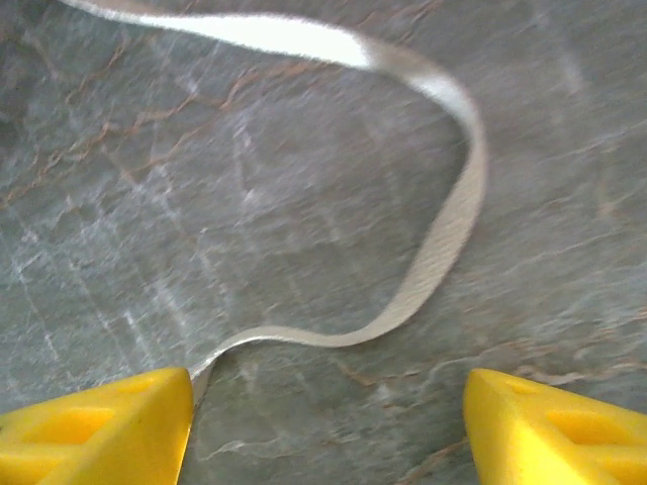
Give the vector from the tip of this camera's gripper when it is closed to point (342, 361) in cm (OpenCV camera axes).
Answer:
(0.3, -0.4, 0.7)

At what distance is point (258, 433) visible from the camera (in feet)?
0.345

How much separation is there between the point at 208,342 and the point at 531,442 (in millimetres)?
77

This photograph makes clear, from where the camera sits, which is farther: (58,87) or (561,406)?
(58,87)

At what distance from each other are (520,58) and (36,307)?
0.143 meters

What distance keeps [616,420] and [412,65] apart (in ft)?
0.268

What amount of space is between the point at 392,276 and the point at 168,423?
0.195 feet

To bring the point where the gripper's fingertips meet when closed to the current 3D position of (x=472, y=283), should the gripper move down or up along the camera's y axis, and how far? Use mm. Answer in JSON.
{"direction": "up", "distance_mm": 25}

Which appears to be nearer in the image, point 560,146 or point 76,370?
point 560,146

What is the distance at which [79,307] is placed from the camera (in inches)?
4.34

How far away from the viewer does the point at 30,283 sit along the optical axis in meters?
0.112

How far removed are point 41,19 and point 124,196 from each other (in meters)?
0.052

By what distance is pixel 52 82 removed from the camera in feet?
0.347

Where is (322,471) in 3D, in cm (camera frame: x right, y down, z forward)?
(-0.1, 6.1, 10.3)

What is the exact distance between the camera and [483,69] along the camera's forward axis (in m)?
0.089

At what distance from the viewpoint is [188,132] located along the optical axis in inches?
3.99

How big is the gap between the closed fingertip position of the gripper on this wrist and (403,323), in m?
0.024

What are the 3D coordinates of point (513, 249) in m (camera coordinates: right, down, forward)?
(0.043, 0.002, 0.092)

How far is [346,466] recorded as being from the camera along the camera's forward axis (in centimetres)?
10.2

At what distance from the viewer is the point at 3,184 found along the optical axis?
0.111m

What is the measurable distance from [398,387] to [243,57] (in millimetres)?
91

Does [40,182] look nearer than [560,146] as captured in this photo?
No

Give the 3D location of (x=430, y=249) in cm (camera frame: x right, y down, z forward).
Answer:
(2.5, 0.2, 9.5)

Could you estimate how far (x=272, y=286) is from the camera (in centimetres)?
10.1

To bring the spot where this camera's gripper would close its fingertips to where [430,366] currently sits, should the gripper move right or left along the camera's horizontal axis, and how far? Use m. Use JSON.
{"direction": "right", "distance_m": 0.025}
